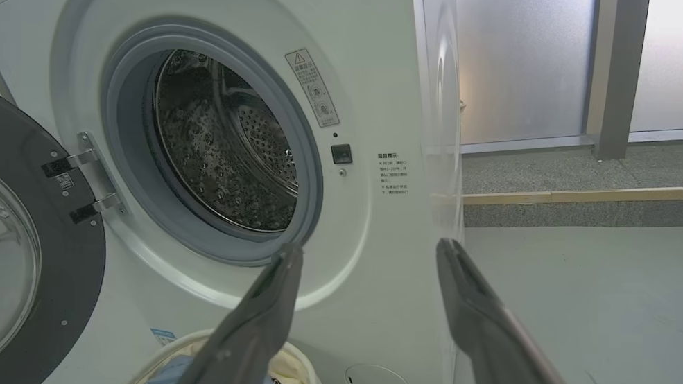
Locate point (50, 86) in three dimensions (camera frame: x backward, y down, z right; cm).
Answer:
(-48.6, -14.4, -39.7)

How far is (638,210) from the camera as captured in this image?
2.859 ft

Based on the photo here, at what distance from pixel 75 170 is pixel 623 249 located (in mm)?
1193

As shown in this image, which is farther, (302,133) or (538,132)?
(538,132)

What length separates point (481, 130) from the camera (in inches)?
49.27

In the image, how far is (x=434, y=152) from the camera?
0.392 metres

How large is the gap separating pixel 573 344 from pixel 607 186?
1.686 feet

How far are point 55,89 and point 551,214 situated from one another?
3.741 feet

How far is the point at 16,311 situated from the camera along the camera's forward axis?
1.510 feet

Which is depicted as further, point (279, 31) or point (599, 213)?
point (599, 213)

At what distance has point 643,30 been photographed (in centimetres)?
87.7

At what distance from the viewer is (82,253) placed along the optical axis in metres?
0.525

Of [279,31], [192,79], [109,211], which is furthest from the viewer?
[192,79]

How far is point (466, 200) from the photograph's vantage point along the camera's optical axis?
1024 mm

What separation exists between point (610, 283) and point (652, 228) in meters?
0.294

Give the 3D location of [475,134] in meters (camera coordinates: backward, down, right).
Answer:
(-1.263, -0.221, 0.507)

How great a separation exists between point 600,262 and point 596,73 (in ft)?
2.031

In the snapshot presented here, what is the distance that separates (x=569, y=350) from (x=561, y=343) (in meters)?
0.020

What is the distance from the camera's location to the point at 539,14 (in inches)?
40.91

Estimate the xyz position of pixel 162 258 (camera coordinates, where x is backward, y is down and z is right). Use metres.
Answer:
(-0.603, 0.115, -0.306)

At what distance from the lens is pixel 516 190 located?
38.83 inches

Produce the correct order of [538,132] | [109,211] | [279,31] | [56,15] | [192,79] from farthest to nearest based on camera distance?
[538,132] > [192,79] > [109,211] > [56,15] > [279,31]

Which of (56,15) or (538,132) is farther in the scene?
(538,132)
